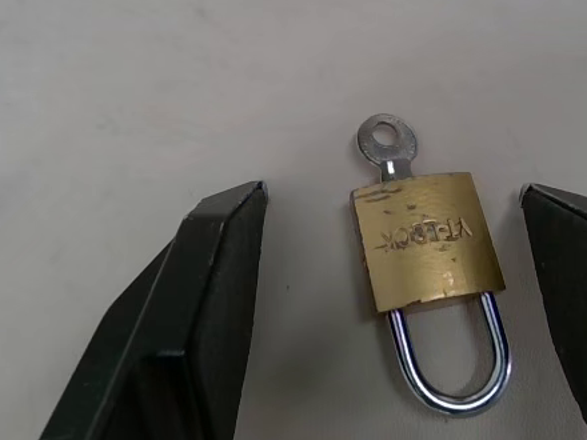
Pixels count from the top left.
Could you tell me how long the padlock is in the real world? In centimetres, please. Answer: 5.9 centimetres
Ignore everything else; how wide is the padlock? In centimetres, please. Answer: 2.3 centimetres
